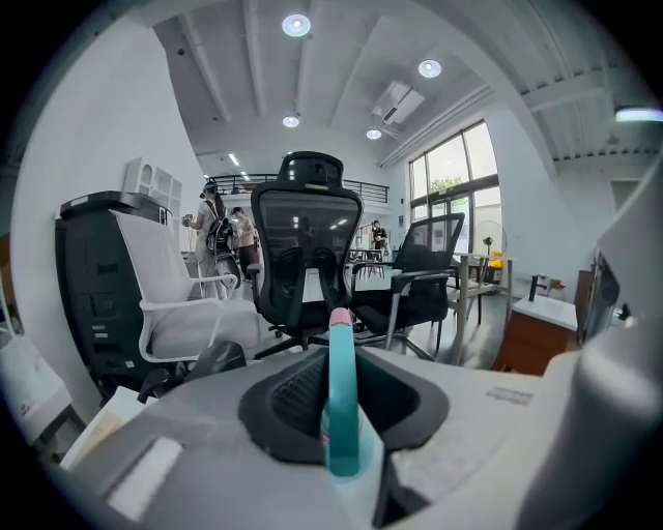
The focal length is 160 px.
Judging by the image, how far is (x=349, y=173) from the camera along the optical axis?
515.6cm

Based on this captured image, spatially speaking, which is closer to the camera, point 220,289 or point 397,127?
point 220,289

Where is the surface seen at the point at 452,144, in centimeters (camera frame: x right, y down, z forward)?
(329.2, -347.4, 306.0)

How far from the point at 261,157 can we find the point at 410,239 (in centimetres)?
606.7

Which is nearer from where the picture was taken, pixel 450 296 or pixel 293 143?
pixel 450 296

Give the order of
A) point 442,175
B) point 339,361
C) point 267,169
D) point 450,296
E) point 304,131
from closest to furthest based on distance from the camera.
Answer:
point 339,361 < point 450,296 < point 442,175 < point 304,131 < point 267,169

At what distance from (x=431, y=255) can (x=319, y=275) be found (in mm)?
625

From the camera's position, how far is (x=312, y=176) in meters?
0.573

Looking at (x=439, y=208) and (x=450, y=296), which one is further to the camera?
(x=439, y=208)

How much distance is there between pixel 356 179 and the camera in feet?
17.237

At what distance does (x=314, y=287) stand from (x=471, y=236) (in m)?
4.312

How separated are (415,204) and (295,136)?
4.768m

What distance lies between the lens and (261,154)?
4.558 meters

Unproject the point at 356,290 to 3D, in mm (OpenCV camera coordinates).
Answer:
(154, 153, 1056)

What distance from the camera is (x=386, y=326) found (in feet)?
1.989

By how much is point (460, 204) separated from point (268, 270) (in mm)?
4817

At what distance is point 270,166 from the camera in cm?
484.1

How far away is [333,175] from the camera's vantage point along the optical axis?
63.5 cm

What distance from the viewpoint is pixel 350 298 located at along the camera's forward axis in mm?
835

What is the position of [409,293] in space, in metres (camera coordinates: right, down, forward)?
(0.462, 0.156, 0.901)

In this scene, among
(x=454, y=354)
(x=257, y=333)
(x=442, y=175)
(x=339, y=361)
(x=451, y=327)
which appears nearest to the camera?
(x=339, y=361)

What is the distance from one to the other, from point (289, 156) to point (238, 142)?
20.314 ft

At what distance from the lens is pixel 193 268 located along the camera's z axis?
1.484 metres
